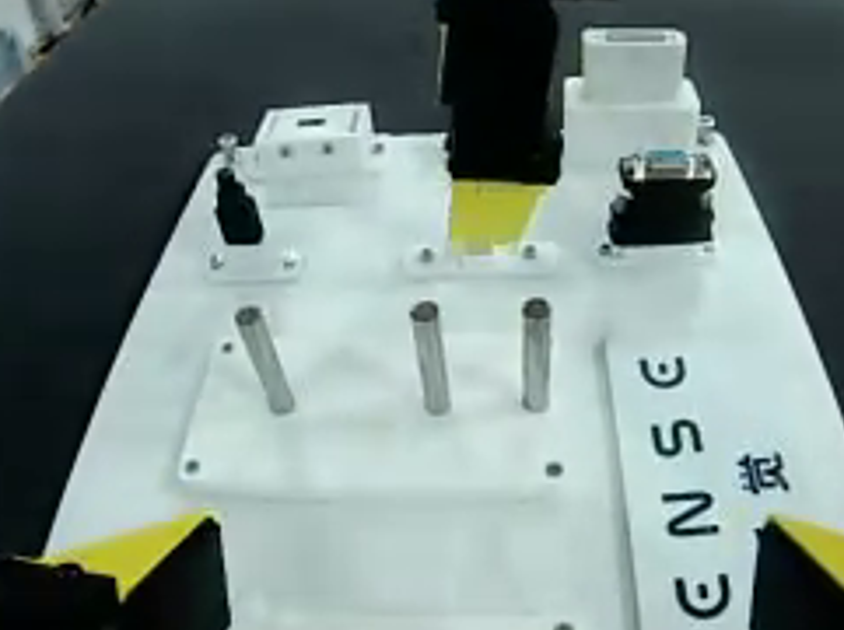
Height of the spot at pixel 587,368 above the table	0.0 cm.
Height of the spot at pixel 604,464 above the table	0.0 cm.
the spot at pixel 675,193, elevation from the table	3.6 cm.
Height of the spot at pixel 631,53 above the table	5.7 cm.
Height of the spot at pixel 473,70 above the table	10.6 cm.
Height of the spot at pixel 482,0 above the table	12.4 cm.
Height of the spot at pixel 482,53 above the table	11.1 cm.
